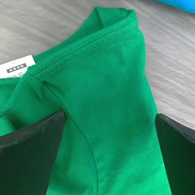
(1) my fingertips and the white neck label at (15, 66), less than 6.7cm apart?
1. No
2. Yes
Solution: 1. No
